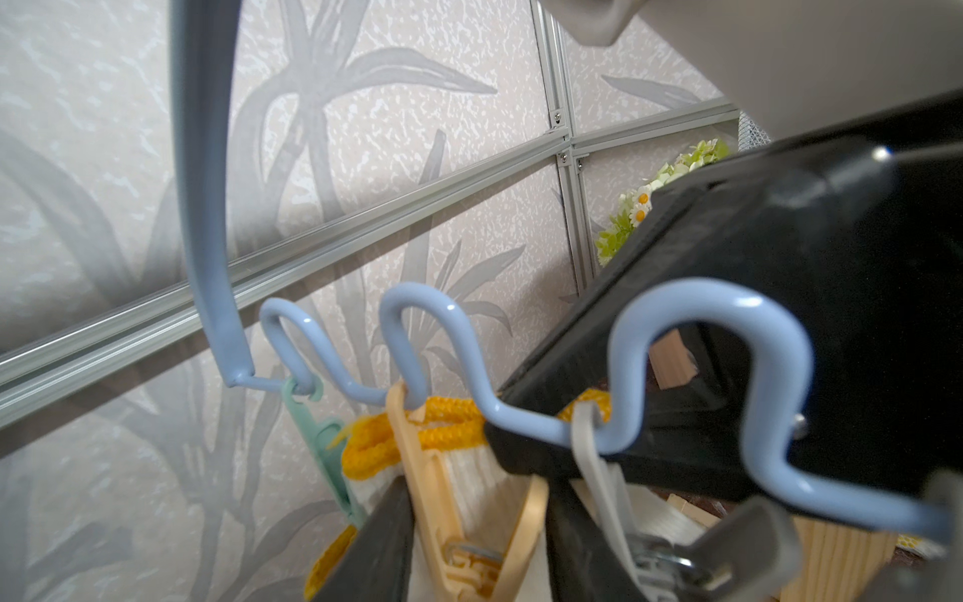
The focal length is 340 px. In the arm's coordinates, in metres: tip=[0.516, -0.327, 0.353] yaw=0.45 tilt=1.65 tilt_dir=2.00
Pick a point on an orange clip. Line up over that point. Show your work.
Orange clip: pixel (473, 573)
Going straight down, the gripper lands at: (480, 490)
Offset right in the picture ≈ -0.004 m
Offset up in the picture ≈ -0.015 m
Picture right, in the arm's axes = (cos(yaw), sin(yaw)) = (cos(0.45), sin(0.45)) = (0.900, 0.435)
Picture up, in the arm's axes = (-sin(yaw), cos(yaw)) = (-0.435, 0.900)
Move = offset right × picture right + offset up × picture up = -0.004 × (0.900, 0.435) + (-0.015) × (-0.435, 0.900) = (0.003, -0.015) m
Goal = tip + move = (0.516, -0.327) + (0.003, -0.015) = (0.519, -0.342) m
Length of the move = √(0.003² + (-0.015)²) = 0.015 m
Already lined up (within 0.02 m)? 0.015 < 0.02, so yes
